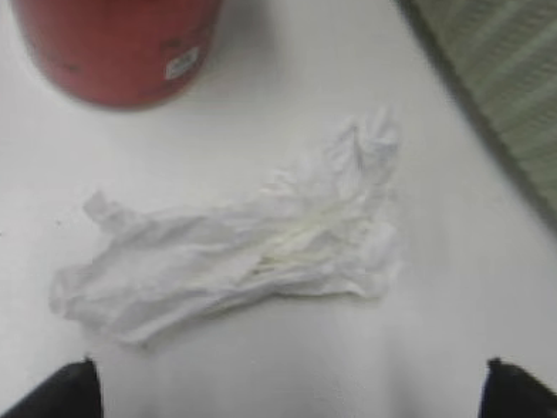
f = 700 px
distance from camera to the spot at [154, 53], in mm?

It's about 172 millimeters away.

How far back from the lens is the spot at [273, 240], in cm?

It's roughly 19.8 centimeters from the lens.

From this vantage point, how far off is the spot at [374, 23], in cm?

I'd say 22.6 centimeters.

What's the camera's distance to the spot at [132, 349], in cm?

I'd say 18.7 centimeters.

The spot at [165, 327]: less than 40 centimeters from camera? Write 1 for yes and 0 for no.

1

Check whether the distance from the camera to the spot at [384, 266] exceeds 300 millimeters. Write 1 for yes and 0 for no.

0

